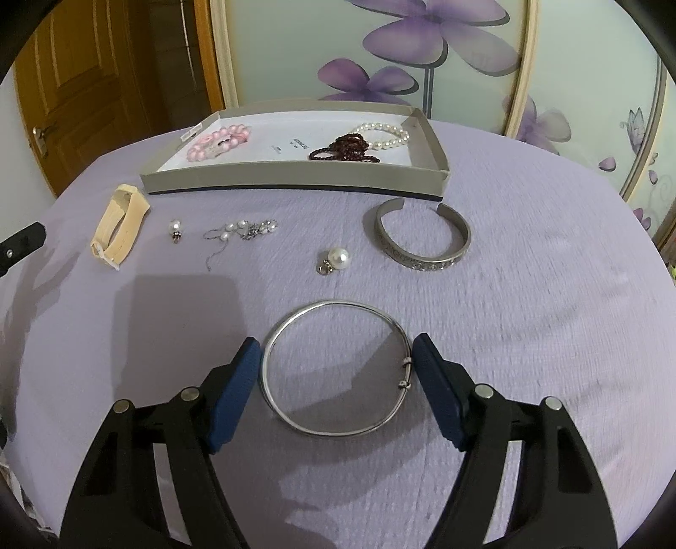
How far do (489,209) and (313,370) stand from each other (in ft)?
0.619

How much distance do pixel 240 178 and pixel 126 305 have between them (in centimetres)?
13.6

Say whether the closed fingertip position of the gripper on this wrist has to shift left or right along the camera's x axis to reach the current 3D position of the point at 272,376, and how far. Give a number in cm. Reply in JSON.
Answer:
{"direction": "left", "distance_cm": 3.2}

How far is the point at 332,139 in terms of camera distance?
0.265 meters

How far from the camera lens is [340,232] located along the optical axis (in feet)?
0.561

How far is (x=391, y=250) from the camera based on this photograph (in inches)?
6.12

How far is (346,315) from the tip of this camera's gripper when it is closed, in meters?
0.017

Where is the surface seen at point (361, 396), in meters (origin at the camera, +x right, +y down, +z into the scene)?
(0.011, 0.055, 0.108)

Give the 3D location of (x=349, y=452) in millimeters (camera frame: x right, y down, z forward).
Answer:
(5, 76, 92)

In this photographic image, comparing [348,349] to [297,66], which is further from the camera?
[297,66]

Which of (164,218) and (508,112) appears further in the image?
(508,112)

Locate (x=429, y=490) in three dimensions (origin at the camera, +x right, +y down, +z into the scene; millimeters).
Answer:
(40, 93, 78)

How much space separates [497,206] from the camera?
0.194 m

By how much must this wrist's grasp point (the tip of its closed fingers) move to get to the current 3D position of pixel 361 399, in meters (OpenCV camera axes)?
(0.009, 0.020, -0.022)

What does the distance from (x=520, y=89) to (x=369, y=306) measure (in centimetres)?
78.2

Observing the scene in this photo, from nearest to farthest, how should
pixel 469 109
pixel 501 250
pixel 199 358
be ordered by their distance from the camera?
pixel 199 358
pixel 501 250
pixel 469 109

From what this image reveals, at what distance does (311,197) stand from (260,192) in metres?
0.045

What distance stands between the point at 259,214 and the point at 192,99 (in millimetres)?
2359

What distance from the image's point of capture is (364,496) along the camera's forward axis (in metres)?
0.079

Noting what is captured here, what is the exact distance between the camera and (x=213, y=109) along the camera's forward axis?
1.919 ft

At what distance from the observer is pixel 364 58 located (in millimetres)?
486

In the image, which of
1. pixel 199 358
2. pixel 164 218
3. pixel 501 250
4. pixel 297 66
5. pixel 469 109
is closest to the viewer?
pixel 199 358

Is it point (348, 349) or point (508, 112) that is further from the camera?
point (508, 112)

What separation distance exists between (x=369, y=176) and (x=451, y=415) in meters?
0.166

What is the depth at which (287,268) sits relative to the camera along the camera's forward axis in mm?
153

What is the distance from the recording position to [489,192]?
0.206 metres

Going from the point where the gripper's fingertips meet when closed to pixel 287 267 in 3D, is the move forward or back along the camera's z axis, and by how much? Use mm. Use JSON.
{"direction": "forward", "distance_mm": 25}
